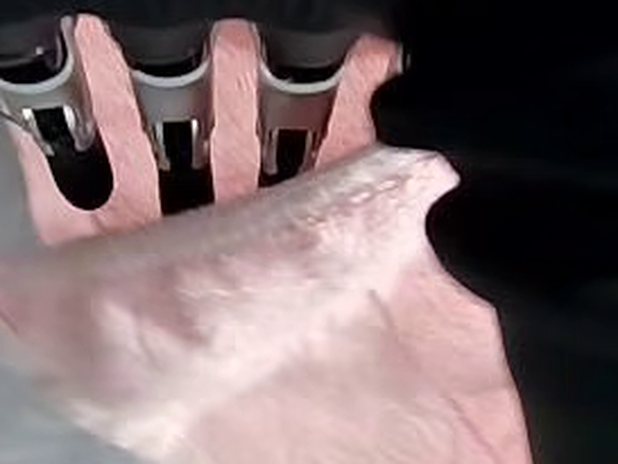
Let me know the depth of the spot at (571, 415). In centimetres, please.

8

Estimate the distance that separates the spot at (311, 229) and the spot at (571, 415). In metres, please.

0.12

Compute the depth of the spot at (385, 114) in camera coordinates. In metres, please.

0.08

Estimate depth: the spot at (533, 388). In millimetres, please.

79

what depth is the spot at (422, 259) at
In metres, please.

0.20

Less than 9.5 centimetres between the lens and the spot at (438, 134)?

yes

